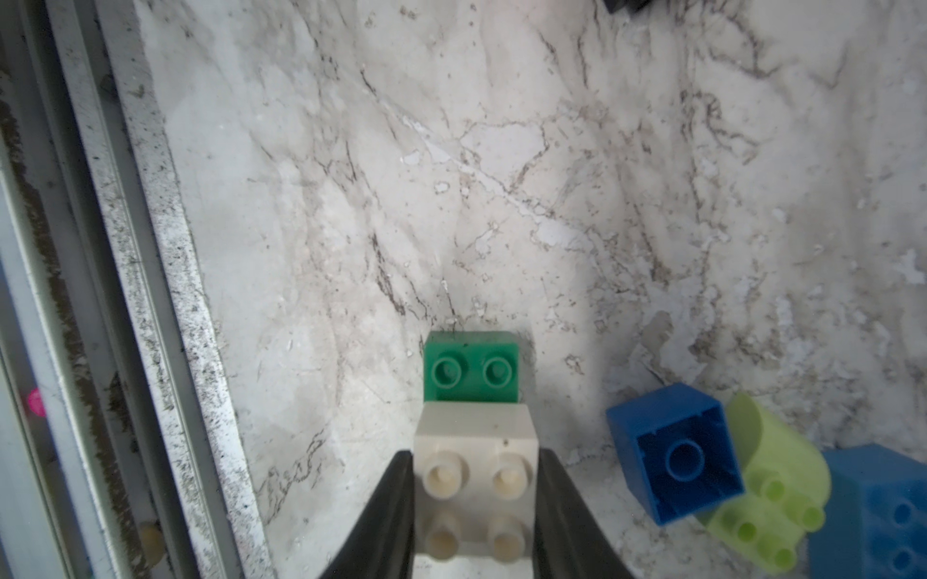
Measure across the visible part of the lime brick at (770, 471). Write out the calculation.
Actual size ≈ 4.6 cm
Opposite edges: (722, 539), (797, 433)
Apparent size = sqrt((797 - 722)^2 + (539 - 433)^2) = 130 px
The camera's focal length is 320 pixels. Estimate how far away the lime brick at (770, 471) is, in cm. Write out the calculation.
Depth = focal length * actual size / apparent size = 320 * 4.6 / 130 = 11.3 cm
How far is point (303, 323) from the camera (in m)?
0.12
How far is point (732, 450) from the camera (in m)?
0.11
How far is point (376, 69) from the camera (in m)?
0.12
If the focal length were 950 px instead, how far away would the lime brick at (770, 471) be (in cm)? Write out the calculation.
Depth = focal length * actual size / apparent size = 950 * 4.6 / 130 = 33.6 cm
